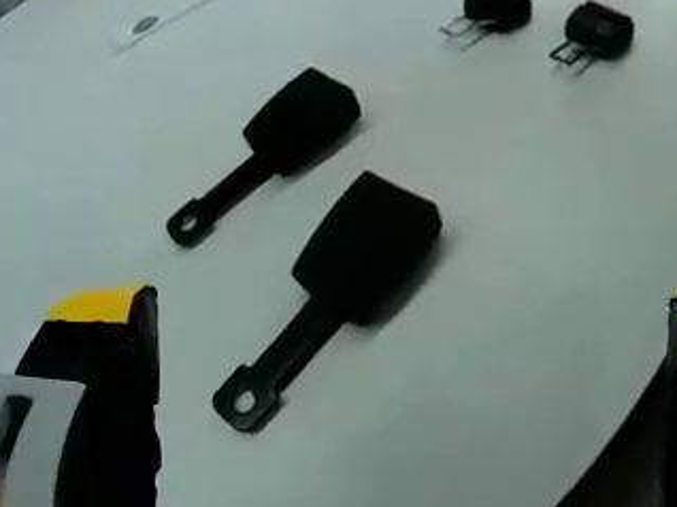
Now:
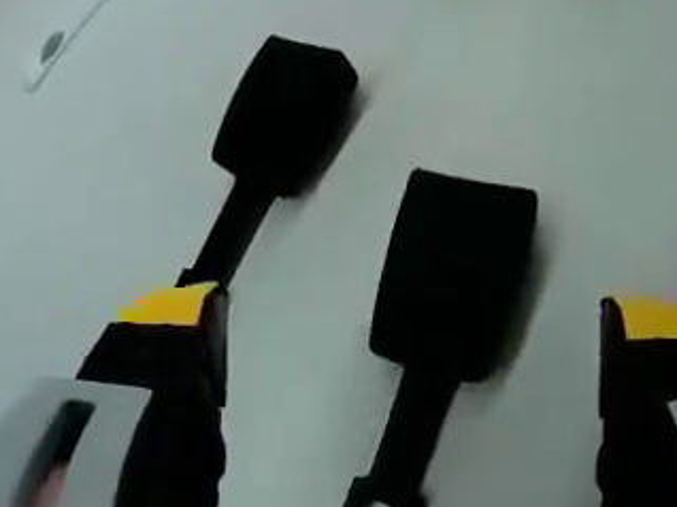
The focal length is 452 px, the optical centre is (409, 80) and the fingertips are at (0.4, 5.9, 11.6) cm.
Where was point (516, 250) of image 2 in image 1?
[418, 243]
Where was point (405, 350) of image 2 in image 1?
[315, 285]
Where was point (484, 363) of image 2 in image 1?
[368, 313]
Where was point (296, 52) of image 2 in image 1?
[324, 82]
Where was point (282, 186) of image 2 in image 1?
[282, 167]
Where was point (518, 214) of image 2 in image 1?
[423, 218]
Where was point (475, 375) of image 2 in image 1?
[359, 320]
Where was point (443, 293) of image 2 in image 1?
[351, 249]
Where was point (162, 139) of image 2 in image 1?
[211, 116]
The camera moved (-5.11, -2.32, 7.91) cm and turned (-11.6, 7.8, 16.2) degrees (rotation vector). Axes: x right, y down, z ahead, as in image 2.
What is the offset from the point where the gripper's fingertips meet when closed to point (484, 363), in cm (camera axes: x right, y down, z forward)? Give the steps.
In image 1: (368, 313)
Lens distortion: too large to triangulate
Depth ≈ 13.4 cm
Right of the camera ≈ 2.6 cm
Down from the camera ≈ 9.9 cm
Offset = (right, down, depth) - fingertips = (2.6, 9.9, 13.4) - (0.4, 5.9, 11.6) = (2.2, 4.0, 1.8) cm
If I closed now, would that point be between the fingertips? no
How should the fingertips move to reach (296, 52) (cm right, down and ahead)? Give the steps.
In image 1: (324, 82)
Lens distortion: small
Without the rotation = (324, 82) rotated by (11.6, -7.8, -16.2) degrees = (248, 23)
Disparity in x = 248 - 296 = -48 px
Pixels from centre = 248 - 409 = -161 px
Depth = (focal length * move right - pixels from centre * move ahead) / disparity = (452 * (-5.11) - (-161) * 7.91) / (-48) = (-2309.72 - (-1273.51)) / (-48) = -1036.21 / (-48) = 21.6 cm
Right of the camera ≈ -5.6 cm
Down from the camera ≈ -1.4 cm
Offset = (right, down, depth) - fingertips = (-5.6, -1.4, 21.6) - (0.4, 5.9, 11.6) = (-6.0, -7.3, 10.0) cm
If I closed now, would that point be between the fingertips? no
